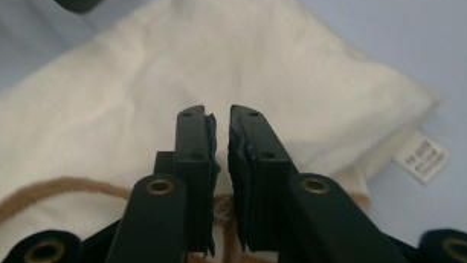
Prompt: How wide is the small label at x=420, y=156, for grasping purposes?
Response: Approximately 2.0cm.

